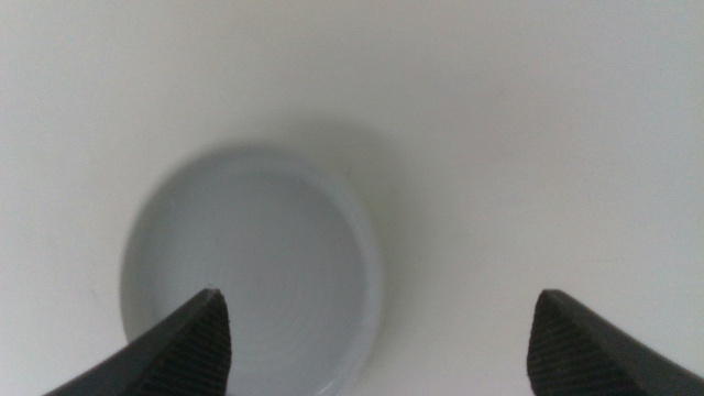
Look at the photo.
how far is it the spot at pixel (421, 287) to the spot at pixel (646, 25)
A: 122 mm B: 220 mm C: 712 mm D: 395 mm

B

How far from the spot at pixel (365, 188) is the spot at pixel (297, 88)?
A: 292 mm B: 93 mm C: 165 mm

B

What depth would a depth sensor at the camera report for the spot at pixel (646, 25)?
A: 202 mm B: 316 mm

B

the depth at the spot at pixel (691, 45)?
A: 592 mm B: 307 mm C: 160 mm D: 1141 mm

B

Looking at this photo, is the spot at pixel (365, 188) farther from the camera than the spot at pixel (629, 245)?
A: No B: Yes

B

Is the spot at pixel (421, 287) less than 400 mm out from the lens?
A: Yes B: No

A

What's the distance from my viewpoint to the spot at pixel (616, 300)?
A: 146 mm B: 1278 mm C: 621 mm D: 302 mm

D

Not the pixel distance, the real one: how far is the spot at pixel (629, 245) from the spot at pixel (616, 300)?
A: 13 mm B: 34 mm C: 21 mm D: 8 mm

B

